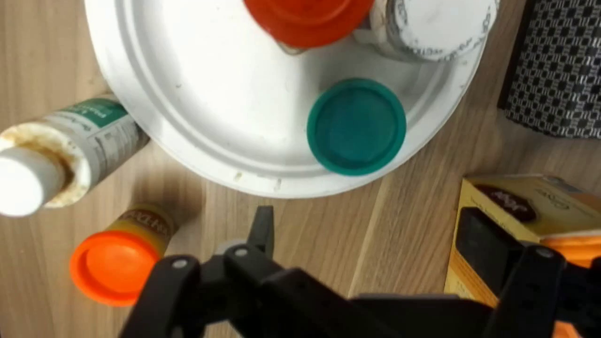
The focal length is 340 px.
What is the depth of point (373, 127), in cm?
17.6
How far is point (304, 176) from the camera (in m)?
0.223
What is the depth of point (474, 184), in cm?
23.8
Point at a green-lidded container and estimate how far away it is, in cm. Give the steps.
Position in the image: (356, 127)
Endpoints: (306, 127), (406, 127)
Size in pixels = 406 - 306 = 100 px
Actual size ≈ 5.0 cm
Depth = focal length * actual size / size in pixels = 340 * 5.0 / 100 = 17.0 cm
